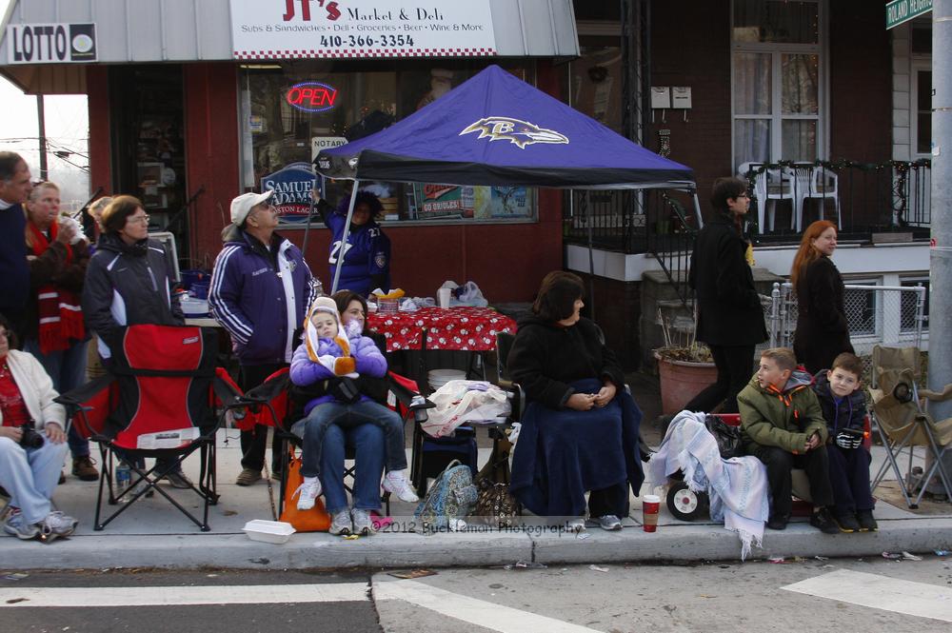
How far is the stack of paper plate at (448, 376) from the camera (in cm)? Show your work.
Endpoints: (428, 385), (465, 371)
Actual span ~ 32.7 cm
Span in pixels = sqrt((465 - 428)**2 + (385 - 371)**2) = 40 px
Focal length ~ 1040 px
Depth = focal length * actual span / span in pixels = 1040 * 32.7 / 40 = 850.2 cm
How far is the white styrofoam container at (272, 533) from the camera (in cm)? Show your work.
Endpoints: (243, 527), (294, 533)
Actual span ~ 27.2 cm
Span in pixels = sqrt((294 - 243)**2 + (533 - 527)**2) = 51 px
Depth = focal length * actual span / span in pixels = 1040 * 27.2 / 51 = 554.7 cm
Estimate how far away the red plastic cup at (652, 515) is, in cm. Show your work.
Endpoints: (651, 494), (651, 532)
Actual span ~ 20.8 cm
Span in pixels = 532 - 494 = 38 px
Depth = focal length * actual span / span in pixels = 1040 * 20.8 / 38 = 569.3 cm
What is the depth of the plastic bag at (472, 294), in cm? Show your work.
Endpoints: (451, 303), (488, 303)
Actual span ~ 33.8 cm
Span in pixels = 488 - 451 = 37 px
Depth = focal length * actual span / span in pixels = 1040 * 33.8 / 37 = 950.1 cm
